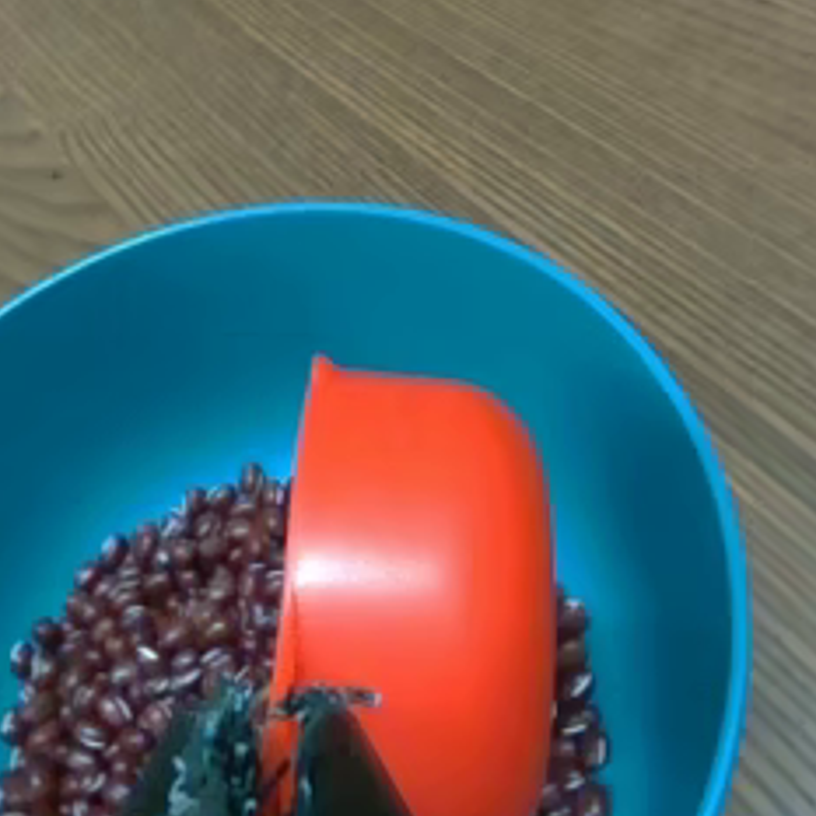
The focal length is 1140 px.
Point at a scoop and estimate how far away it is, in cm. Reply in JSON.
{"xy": [418, 597], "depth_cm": 12.4}
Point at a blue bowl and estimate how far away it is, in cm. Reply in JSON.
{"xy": [120, 386], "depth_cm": 25.1}
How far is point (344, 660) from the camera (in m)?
0.122
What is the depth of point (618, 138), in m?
0.362
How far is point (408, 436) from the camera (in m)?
0.138
